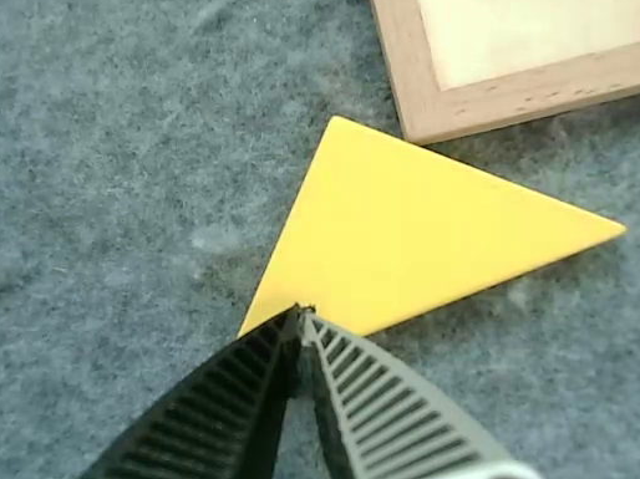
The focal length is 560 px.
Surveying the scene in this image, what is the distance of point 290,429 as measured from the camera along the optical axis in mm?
130

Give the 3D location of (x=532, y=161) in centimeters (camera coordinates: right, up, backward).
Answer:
(4.8, 1.8, -12.7)

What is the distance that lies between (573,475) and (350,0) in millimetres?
119

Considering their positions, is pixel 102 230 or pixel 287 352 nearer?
pixel 287 352

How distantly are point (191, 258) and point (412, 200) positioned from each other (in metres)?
0.06

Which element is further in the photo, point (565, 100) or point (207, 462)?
point (565, 100)

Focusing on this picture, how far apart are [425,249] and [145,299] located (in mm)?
69

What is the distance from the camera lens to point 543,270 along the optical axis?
0.12 metres

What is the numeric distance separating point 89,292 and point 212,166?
44mm

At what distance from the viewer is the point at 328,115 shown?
0.13 meters

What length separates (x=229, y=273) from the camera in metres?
0.14

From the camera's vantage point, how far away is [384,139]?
12.1 centimetres

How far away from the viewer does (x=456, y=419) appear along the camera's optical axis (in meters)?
0.09

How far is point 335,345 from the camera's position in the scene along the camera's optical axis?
0.11m

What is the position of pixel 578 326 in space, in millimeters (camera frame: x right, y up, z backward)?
(57, -19, -123)

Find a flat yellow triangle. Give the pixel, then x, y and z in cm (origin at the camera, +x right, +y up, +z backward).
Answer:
(418, 243), at (2.1, -0.1, -11.8)

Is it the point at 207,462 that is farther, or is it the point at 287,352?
the point at 287,352

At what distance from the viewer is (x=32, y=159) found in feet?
0.47
